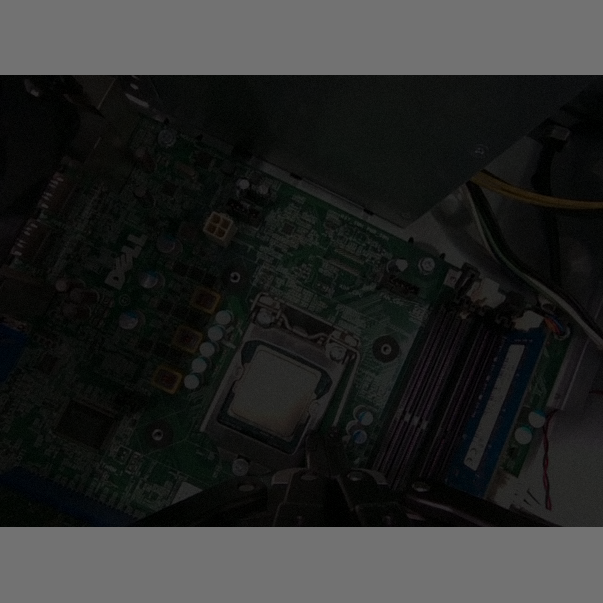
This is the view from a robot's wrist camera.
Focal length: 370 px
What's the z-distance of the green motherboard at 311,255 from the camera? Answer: ~171 millimeters
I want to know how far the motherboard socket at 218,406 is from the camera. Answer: ~157 millimeters
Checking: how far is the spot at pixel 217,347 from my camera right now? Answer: ~160 millimeters
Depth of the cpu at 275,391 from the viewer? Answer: ~158 millimeters
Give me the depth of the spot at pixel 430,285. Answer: ~174 millimeters
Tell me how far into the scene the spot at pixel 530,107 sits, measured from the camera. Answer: ~88 millimeters
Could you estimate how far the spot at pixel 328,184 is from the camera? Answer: ~176 millimeters
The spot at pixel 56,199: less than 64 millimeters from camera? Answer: nope
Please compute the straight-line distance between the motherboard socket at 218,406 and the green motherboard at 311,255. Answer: ~78 millimeters
